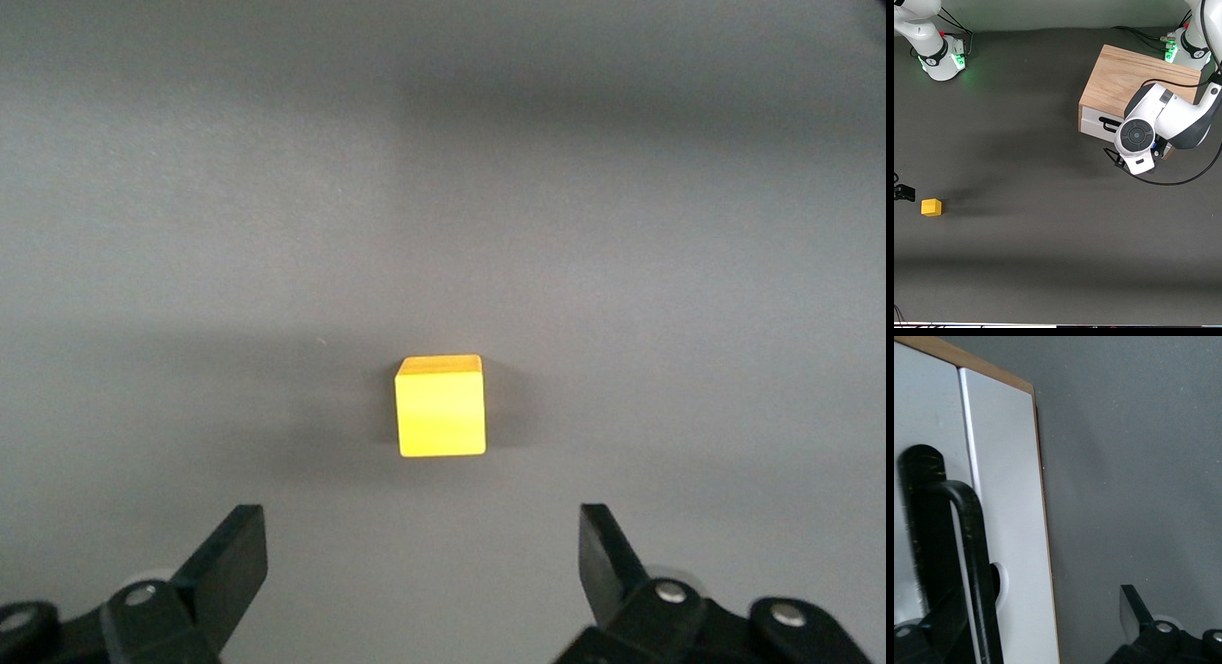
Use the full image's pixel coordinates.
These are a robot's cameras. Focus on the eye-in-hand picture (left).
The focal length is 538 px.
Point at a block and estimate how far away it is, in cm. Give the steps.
Location: (440, 404)
Opposite edges: (396, 408), (485, 404)
Apparent span = √((485 - 396)² + (408 - 404)²) = 89 px
Physical span ≈ 5.1 cm
Distance from the camera = focal length · physical span / apparent span = 538 · 5.1 / 89 = 30.8 cm
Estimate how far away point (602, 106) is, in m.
0.328
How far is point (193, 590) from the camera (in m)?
0.114
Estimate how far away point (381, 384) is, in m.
0.361
